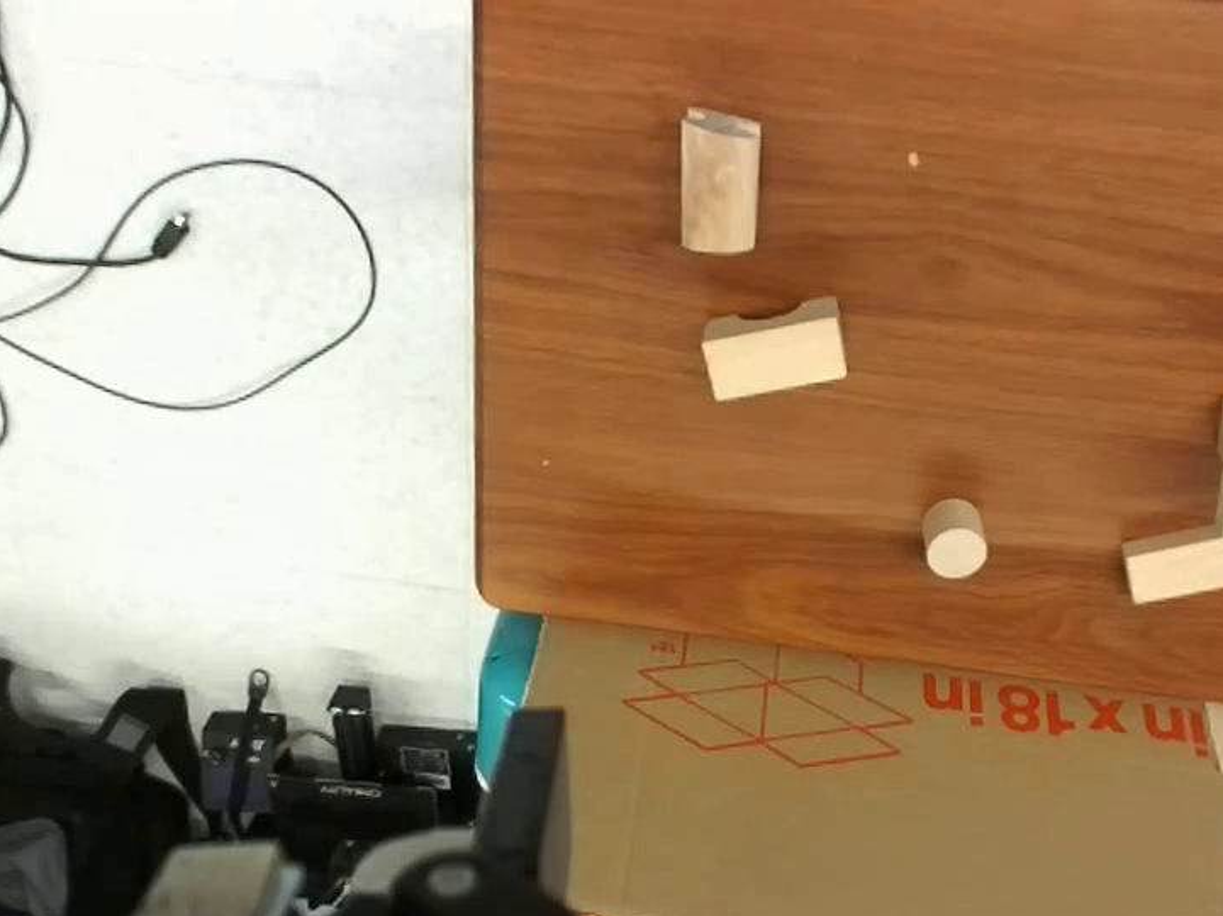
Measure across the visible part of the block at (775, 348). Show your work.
Physical size ≈ 6.1 cm
Opposite edges: (706, 363), (839, 336)
Size in the image = √((839 - 706)² + (363 - 336)²) = 136 px
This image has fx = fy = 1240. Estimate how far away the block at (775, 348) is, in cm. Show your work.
Depth = focal length · physical size / size in the image = 1240 · 6.1 / 136 = 55.6 cm
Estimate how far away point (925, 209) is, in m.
0.541
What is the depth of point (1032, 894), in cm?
60.4
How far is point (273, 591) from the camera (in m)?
1.755
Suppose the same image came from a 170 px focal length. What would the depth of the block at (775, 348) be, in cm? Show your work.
Depth = focal length · physical size / size in the image = 170 · 6.1 / 136 = 7.6 cm
